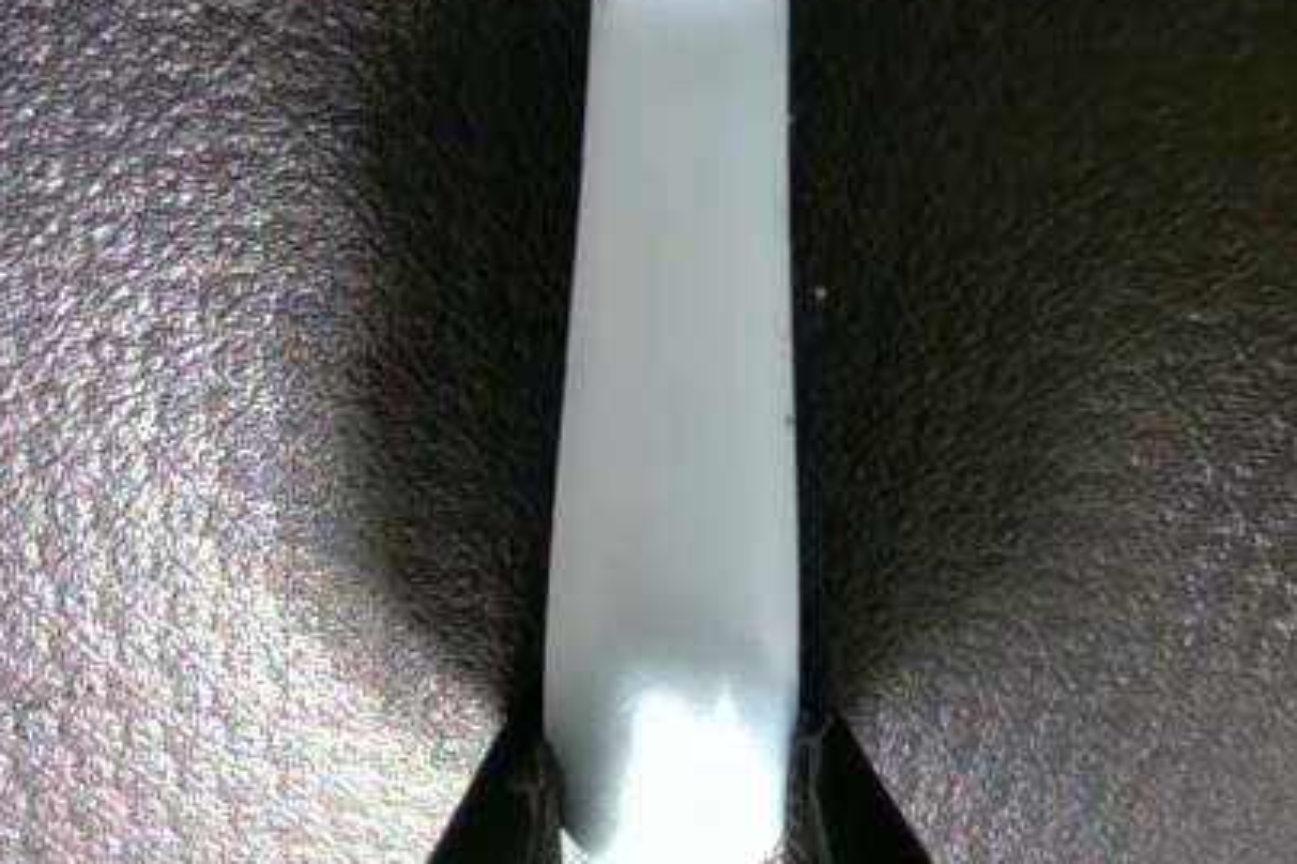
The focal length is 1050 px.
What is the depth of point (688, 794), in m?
0.086
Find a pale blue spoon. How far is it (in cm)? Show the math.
Location: (678, 332)
Opposite edges: (566, 370), (791, 370)
Size in pixels = 791 - 566 = 225 px
Real size: about 1.8 cm
Distance = focal length * real size / size in pixels = 1050 * 1.8 / 225 = 8.4 cm
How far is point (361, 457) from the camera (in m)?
0.086
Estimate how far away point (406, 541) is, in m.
0.089
